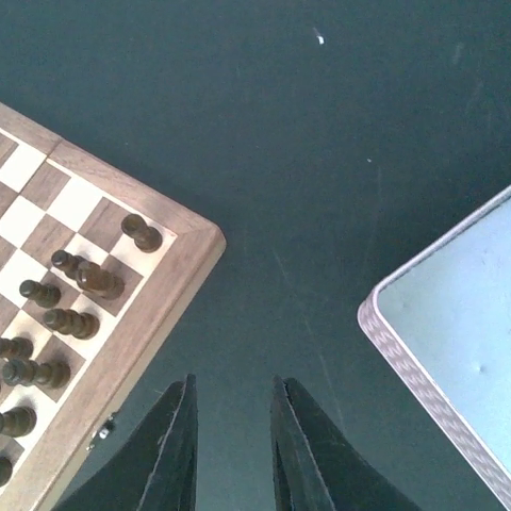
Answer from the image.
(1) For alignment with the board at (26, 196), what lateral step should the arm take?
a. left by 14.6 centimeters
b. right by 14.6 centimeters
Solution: a
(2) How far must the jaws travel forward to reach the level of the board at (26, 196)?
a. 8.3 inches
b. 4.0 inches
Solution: a
